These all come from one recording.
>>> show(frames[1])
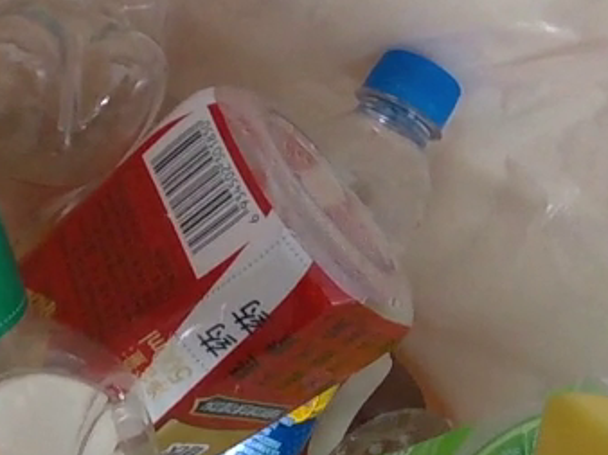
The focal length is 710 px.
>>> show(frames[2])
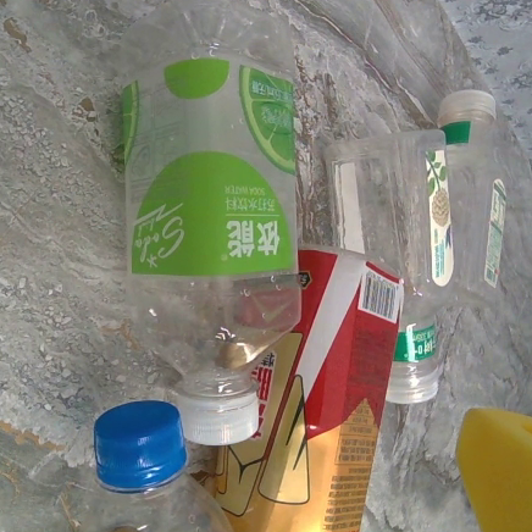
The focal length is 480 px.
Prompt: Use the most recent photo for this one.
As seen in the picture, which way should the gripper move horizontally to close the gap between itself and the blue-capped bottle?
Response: left

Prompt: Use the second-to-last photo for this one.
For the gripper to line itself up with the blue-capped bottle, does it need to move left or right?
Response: right

